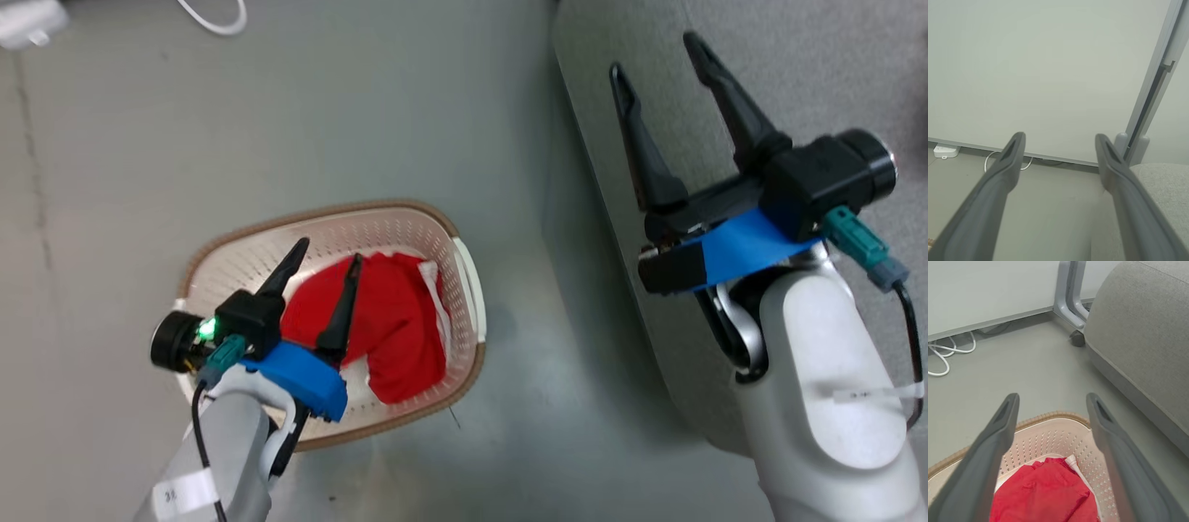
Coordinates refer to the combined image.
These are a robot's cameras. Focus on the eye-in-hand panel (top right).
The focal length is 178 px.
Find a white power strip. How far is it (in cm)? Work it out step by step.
Location: (946, 150)
Endpoints: (933, 149), (957, 153)
Apparent size = sqrt((957 - 933)**2 + (153 - 149)**2) = 24 px
Physical size ~ 10.1 cm
Distance from the camera = focal length * physical size / apparent size = 178 * 10.1 / 24 = 74.9 cm
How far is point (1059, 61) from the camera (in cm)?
52.9
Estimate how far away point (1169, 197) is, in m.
0.278
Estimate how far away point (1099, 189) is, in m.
0.716
